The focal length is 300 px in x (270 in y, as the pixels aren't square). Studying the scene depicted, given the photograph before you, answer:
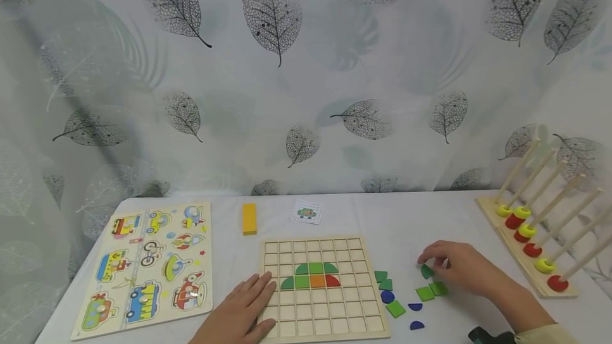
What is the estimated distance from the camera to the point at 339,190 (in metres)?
0.775

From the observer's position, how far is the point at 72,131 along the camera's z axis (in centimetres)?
58.8

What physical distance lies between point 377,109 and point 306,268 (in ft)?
1.286

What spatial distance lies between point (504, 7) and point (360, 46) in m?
0.246

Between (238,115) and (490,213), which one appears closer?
(238,115)

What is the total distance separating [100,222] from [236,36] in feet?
1.851

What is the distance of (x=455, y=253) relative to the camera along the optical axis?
51.2 centimetres

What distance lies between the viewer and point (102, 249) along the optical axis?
0.623 meters

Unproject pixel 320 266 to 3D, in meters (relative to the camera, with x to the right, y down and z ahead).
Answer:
(0.030, 0.209, 0.594)

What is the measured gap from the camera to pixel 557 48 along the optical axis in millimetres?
585

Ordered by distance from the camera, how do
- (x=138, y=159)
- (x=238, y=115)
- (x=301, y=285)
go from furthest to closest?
1. (x=138, y=159)
2. (x=238, y=115)
3. (x=301, y=285)

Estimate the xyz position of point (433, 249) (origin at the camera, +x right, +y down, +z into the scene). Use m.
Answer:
(0.239, 0.162, 0.565)

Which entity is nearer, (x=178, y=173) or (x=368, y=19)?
(x=368, y=19)

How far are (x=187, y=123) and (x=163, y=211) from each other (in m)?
0.244

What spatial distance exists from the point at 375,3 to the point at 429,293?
0.578 metres

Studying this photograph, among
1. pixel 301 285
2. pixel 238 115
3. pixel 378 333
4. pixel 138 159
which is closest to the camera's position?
pixel 378 333

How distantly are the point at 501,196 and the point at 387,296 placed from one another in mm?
413

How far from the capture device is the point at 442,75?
0.602 metres

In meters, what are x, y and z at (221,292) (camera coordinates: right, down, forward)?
(-0.157, 0.248, 0.552)

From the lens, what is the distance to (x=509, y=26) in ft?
1.711

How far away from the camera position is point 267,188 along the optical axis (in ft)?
2.472

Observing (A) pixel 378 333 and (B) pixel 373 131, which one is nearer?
(A) pixel 378 333

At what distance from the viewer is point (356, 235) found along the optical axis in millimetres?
660
